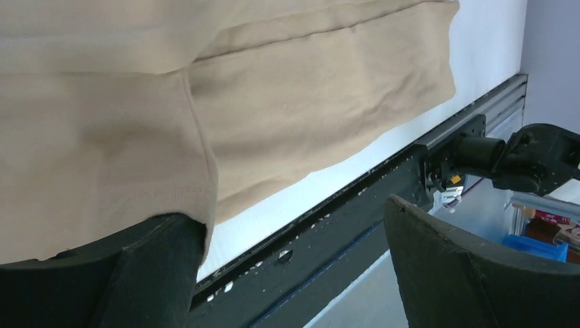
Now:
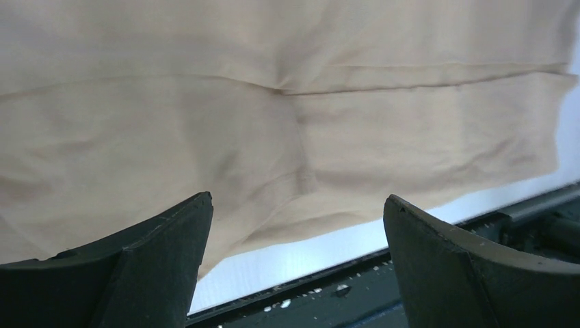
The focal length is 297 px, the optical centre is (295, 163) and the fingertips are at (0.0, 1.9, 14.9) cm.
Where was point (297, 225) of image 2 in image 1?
[218, 205]
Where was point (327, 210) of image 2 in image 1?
[246, 182]
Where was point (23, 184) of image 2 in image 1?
out of view
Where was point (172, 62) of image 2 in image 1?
out of view
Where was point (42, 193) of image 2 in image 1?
out of view
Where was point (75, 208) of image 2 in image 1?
out of view
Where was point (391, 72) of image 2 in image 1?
[280, 22]
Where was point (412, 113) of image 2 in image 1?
[313, 63]
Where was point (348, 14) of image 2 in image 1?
out of view
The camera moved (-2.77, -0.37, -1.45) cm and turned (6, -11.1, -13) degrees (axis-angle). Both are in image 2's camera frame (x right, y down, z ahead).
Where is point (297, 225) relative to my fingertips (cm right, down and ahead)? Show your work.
Same point in image 1: (218, 205)
Lens distortion: small
With the camera's turn undone = (218, 205) rotated by (-6, 11.1, 13) degrees = (265, 223)
Disparity in x = 265 - 297 = -32 px
Pixels from centre = 265 - 295 = -30 px
Depth = (focal length × move right - pixels from centre × move ahead) / disparity = (297 × (-2.77) - (-30) × (-1.45)) / (-32) = (-822.69 - 43.5) / (-32) = -866.19 / (-32) = 27.1 cm
Right of the camera = (x - centre x) × depth / focal length = (297 - 295) × 27.1 / 297 = 0.2 cm
Down from the camera = (y - centre y) × depth / focal length = (225 - 163) × 27.1 / 297 = 5.7 cm
Offset = (right, down, depth) - fingertips = (0.2, 5.7, 27.1) - (0.0, 1.9, 14.9) = (0.2, 3.8, 12.2) cm
Would the fingertips close on that exact spot? no
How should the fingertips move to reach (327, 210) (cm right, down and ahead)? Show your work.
Same point in image 1: (246, 182)
Lens distortion: small
With the camera's turn undone = (246, 182) rotated by (-6, 11.1, 13) degrees = (297, 208)
Disparity in x = 297 - 327 = -30 px
Pixels from centre = 297 - 295 = 2 px
Depth = (focal length × move right - pixels from centre × move ahead) / disparity = (297 × (-2.77) - 2 × (-1.45)) / (-30) = (-822.69 - (-2.9)) / (-30) = -819.79 / (-30) = 27.3 cm
Right of the camera = (x - centre x) × depth / focal length = (327 - 295) × 27.3 / 297 = 2.9 cm
Down from the camera = (y - centre y) × depth / focal length = (210 - 163) × 27.3 / 297 = 4.3 cm
Offset = (right, down, depth) - fingertips = (2.9, 4.3, 27.3) - (0.0, 1.9, 14.9) = (2.9, 2.4, 12.4) cm
Would the fingertips close on that exact spot? no
